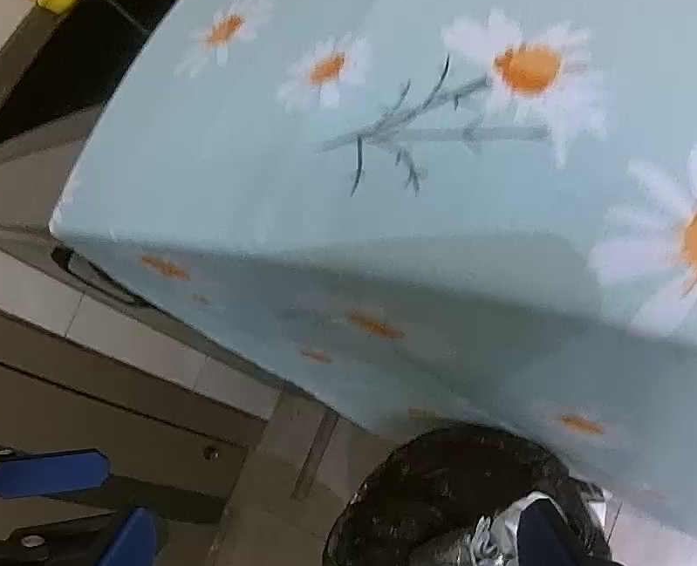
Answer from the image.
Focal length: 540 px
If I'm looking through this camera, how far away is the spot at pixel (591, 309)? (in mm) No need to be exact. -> 104 mm
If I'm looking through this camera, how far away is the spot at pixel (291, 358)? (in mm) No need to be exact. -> 367 mm
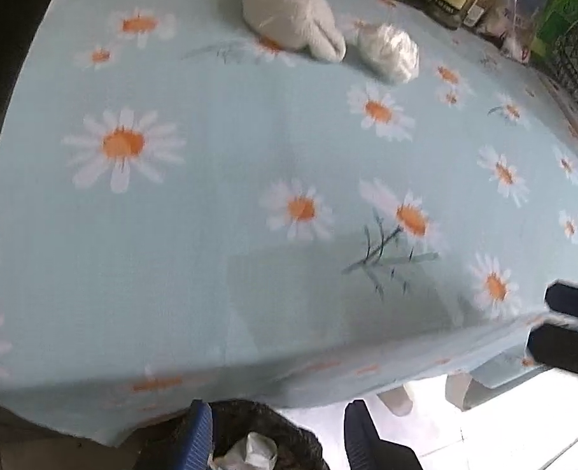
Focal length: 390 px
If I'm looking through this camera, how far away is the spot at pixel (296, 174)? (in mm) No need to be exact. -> 224 mm
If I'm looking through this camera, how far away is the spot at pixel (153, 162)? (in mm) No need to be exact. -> 198 mm
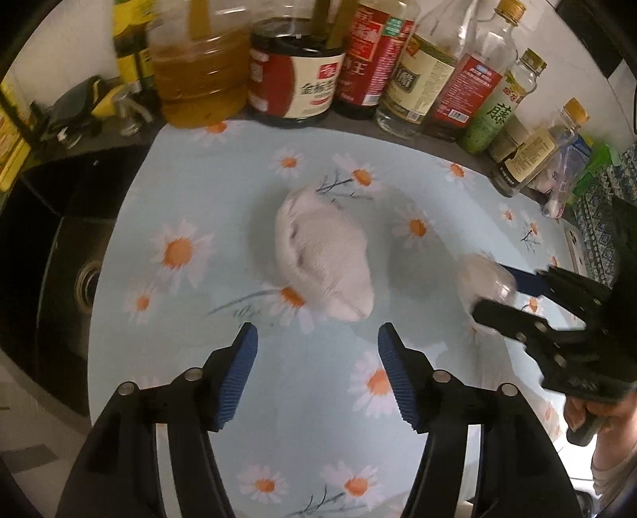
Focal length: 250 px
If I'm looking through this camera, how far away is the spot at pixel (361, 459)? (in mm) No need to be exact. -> 152 mm
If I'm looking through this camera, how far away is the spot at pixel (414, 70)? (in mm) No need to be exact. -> 178 mm
